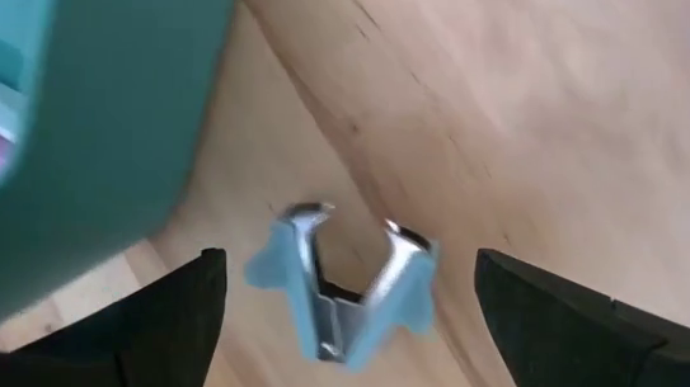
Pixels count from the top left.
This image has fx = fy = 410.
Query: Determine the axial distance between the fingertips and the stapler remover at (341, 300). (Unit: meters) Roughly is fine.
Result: 0.01 meters.
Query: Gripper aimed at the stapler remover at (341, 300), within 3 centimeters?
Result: Yes.
